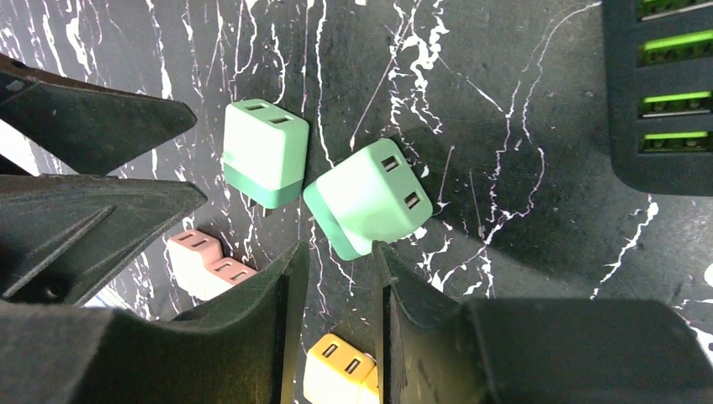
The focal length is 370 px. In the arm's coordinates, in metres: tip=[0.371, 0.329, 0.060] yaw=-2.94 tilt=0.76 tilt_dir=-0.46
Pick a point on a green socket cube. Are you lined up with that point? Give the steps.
Green socket cube: at (367, 201)
Where the gripper would land if it went straight down: (359, 234)
Error right in the image: about 0.004 m
Error up in the image: about 0.016 m
Image right, in the arm's axes = (cos(yaw), sin(yaw)) = (cos(-2.94), sin(-2.94)) = (-0.980, -0.200)
Image up, in the arm's axes = (-sin(yaw), cos(yaw)) = (0.200, -0.980)
Move = error right * image right + error up * image up = 0.004 * (-0.980, -0.200) + 0.016 * (0.200, -0.980) = (-0.001, -0.016) m
Goal = tip + move = (0.371, 0.329) + (-0.001, -0.016) = (0.370, 0.313) m
Length of the move = sqrt((-0.001)^2 + (-0.016)^2) = 0.016 m
Lined up (within 0.02 m)? 0.016 < 0.02, so yes
